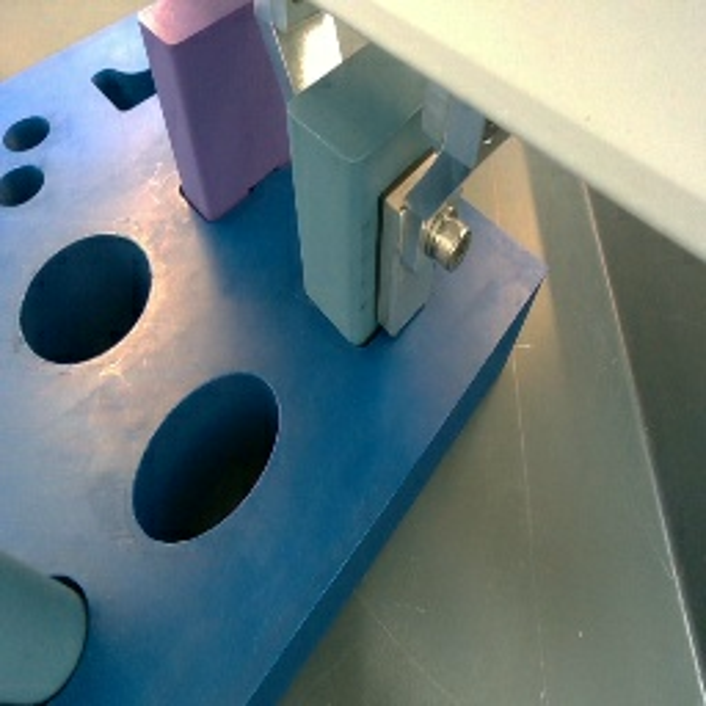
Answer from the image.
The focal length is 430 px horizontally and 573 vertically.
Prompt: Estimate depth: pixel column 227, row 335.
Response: Approximately 15.6 centimeters.

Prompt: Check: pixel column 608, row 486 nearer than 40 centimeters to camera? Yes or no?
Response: yes

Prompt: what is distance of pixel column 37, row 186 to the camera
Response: Looks like 19.7 centimeters.

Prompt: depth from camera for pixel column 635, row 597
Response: That's 15.8 centimeters.

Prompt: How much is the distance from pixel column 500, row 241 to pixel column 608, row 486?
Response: Straight line: 8.8 centimeters.

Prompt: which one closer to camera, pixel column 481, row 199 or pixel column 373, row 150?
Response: Looks like pixel column 373, row 150.

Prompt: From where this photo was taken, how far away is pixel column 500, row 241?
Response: 17.8 centimeters or so.

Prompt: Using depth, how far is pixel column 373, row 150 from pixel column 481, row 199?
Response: The distance is about 15.3 centimeters.

